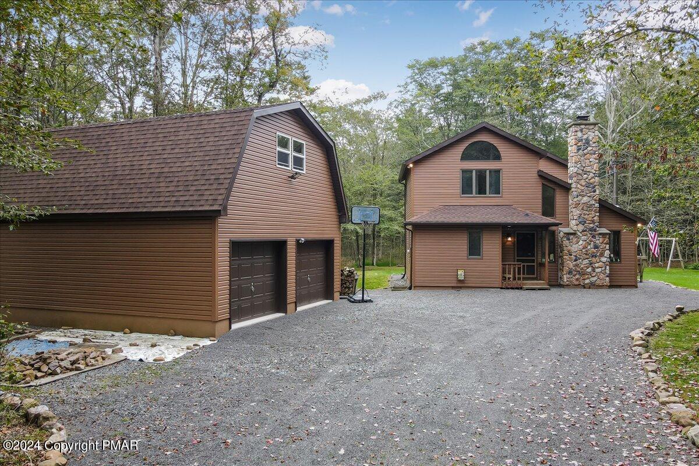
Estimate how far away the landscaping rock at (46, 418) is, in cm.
435.9
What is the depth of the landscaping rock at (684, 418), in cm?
452.9
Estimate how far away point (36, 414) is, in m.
4.40
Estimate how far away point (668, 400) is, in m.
5.05
